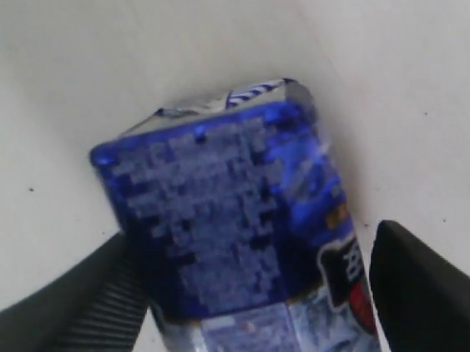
Prompt: The blue foil bag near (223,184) closer than 100 mm to the fingertips? Reply YES or NO.
Response: YES

